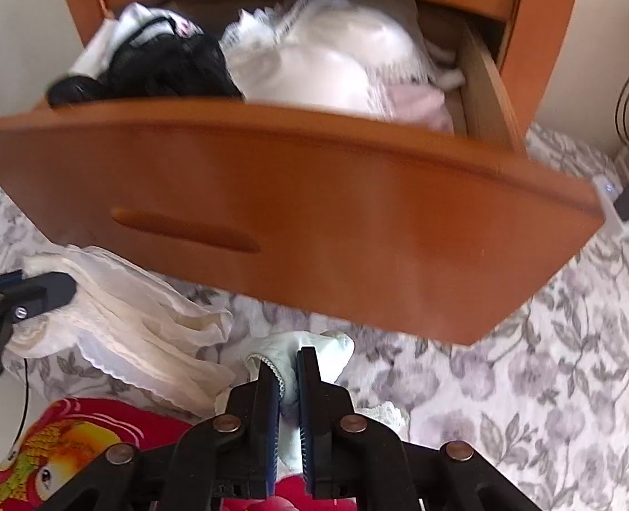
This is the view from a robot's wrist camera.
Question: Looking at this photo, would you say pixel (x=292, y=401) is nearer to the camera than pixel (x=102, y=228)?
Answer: yes

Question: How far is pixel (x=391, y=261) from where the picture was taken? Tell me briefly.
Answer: About 16.0 centimetres from the camera.

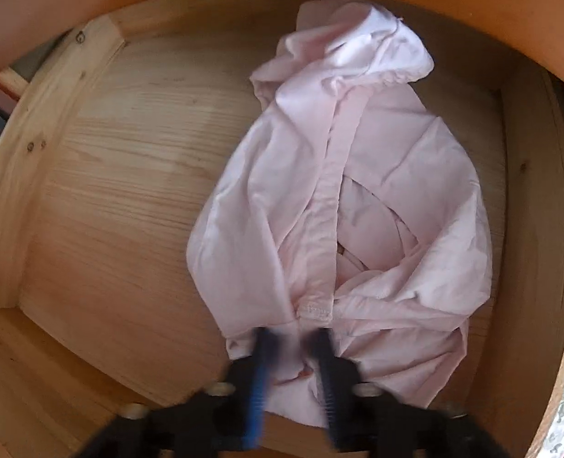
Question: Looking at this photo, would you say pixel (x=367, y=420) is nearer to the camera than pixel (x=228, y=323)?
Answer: yes

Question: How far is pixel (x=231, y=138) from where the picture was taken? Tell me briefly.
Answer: About 16.3 centimetres from the camera.

